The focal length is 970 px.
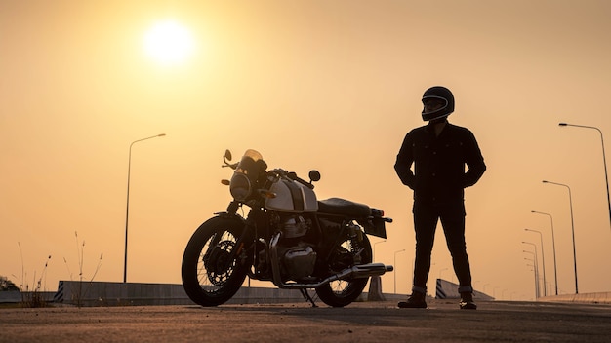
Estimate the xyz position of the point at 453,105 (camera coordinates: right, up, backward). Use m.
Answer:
(1.62, 0.72, -10.65)

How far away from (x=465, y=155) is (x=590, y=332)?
4.60 metres

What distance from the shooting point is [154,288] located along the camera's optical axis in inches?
1180

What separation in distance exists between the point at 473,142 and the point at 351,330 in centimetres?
527

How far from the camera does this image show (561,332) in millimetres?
6219

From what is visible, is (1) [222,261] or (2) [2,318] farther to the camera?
(1) [222,261]

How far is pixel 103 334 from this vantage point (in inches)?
216

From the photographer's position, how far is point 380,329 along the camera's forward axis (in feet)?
19.7

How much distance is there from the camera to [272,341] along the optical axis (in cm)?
514

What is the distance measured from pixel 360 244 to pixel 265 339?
21.7 feet

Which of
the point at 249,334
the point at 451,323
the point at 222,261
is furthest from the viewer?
the point at 222,261

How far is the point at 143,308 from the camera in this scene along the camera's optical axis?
948 cm

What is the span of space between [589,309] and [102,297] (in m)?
16.6

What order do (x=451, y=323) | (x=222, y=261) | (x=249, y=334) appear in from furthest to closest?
(x=222, y=261) → (x=451, y=323) → (x=249, y=334)

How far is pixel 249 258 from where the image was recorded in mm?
10242

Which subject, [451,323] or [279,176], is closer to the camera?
[451,323]

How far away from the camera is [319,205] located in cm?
1131

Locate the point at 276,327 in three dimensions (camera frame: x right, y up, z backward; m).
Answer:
(-0.18, -0.97, -6.00)

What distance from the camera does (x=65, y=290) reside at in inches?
934

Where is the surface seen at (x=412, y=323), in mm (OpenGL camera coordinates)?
(750, -1064, -6812)

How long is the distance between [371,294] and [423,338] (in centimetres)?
1713

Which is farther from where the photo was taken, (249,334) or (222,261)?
(222,261)

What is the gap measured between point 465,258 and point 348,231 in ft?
5.09
